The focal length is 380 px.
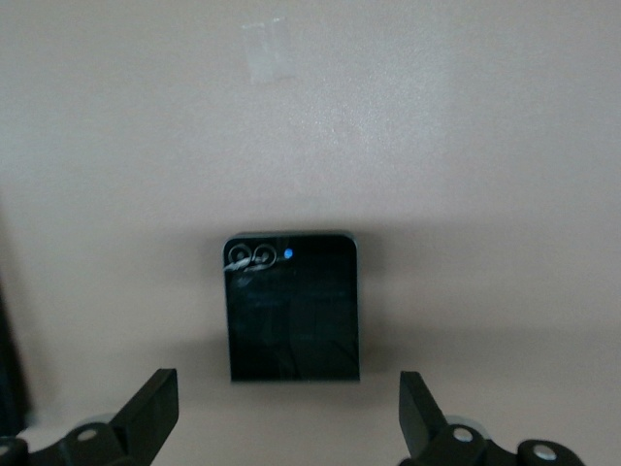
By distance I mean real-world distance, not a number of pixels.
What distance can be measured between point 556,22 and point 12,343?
0.344 metres

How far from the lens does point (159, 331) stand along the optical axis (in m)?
0.215

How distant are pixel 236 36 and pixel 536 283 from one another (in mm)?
206

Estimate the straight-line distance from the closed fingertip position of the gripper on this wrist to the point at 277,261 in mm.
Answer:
56

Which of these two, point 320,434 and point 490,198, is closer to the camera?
point 490,198

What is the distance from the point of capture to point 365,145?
197 mm

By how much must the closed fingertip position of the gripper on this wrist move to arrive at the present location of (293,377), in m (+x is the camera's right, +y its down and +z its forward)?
(0.000, 0.011, 0.032)

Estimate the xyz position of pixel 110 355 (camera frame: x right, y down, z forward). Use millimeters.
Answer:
(-119, 69, 219)

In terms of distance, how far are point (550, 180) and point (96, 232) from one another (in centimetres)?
24.7

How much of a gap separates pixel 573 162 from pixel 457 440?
0.163m

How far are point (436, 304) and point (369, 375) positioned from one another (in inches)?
2.18

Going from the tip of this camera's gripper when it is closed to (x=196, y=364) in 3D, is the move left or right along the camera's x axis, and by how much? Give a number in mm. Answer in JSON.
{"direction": "left", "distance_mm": 58}

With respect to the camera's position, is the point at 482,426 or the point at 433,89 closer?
the point at 433,89

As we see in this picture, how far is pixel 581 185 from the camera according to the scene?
0.640ft

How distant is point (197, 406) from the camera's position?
0.221 metres

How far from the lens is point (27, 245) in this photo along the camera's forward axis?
0.212 metres

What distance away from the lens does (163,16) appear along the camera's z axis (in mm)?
192

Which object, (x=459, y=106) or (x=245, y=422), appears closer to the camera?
(x=459, y=106)

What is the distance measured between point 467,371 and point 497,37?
178 millimetres

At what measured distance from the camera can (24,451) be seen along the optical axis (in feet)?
0.328

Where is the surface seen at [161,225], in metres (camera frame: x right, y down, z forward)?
(-0.084, -0.006, 0.207)

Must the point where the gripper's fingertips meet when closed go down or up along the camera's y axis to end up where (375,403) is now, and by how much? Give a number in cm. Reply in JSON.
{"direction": "down", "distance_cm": 3.4}

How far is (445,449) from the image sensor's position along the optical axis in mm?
98

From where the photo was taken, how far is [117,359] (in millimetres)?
219

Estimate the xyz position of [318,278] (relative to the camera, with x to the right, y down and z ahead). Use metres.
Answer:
(0.003, 0.020, 0.189)
